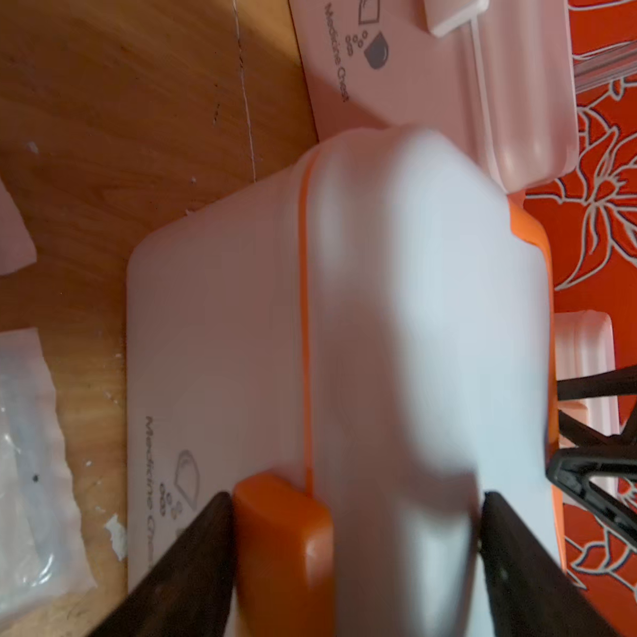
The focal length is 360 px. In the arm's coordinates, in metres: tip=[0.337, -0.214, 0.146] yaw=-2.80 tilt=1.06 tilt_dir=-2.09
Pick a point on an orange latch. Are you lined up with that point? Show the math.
Orange latch: pixel (283, 551)
Going straight down, the gripper lands at: (364, 510)
Error right in the picture: about -0.026 m
Error up in the picture: about 0.000 m
Picture right, in the arm's axes = (cos(yaw), sin(yaw)) = (cos(-2.80), sin(-2.80)) = (-0.942, -0.335)
Picture up, in the arm's axes = (-sin(yaw), cos(yaw)) = (0.335, -0.942)
Move = error right * picture right + error up * picture up = -0.026 * (-0.942, -0.335) + 0.000 * (0.335, -0.942) = (0.024, 0.009) m
Target = tip + move = (0.337, -0.214) + (0.024, 0.009) = (0.361, -0.205) m
Length of the move = sqrt(0.024^2 + 0.009^2) = 0.026 m
Lined up (within 0.02 m)? 0.026 >= 0.02, so no
